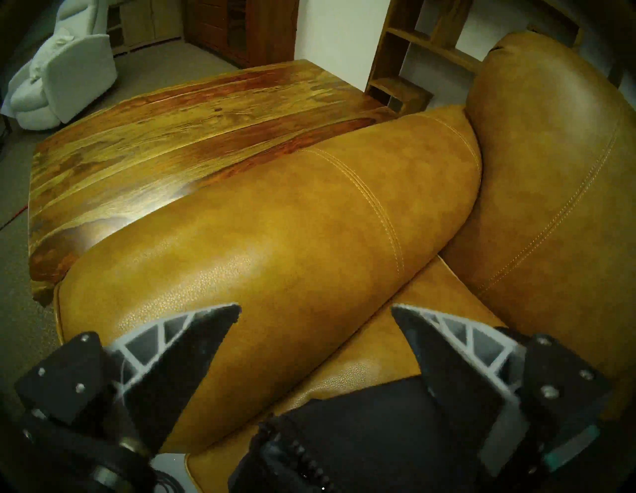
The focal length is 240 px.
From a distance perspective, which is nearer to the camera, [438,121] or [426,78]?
[438,121]

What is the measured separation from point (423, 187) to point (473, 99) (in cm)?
31.0

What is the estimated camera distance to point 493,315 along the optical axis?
1.350ft

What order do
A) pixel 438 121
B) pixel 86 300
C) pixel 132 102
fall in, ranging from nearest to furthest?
pixel 86 300, pixel 438 121, pixel 132 102

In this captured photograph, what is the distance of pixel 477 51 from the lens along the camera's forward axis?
3.404 feet

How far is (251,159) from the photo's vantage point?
0.60 m

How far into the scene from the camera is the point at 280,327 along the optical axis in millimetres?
214

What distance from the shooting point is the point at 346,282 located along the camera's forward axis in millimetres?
254

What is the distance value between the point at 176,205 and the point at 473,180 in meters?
0.47

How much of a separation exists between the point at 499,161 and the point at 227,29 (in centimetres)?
240.6

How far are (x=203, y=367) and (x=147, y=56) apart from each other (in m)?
3.37

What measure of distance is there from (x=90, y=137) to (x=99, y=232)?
15.46 inches

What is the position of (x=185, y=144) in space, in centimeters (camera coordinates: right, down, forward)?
(-33.7, -25.4, 59.9)

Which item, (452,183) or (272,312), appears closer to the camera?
(272,312)

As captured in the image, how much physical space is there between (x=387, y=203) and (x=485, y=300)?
328mm

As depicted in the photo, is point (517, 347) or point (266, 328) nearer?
point (517, 347)

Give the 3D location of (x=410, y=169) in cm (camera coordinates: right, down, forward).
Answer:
(13.7, -10.3, 33.8)

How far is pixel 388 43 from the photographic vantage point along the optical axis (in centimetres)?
117.9

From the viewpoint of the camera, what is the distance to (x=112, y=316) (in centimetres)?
16.7

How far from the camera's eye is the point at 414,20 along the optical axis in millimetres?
1154

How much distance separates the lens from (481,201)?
425 mm

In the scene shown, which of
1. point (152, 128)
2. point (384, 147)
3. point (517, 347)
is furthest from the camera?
point (152, 128)

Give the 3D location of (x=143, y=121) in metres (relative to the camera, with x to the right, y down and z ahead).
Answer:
(-0.510, -0.357, 0.640)
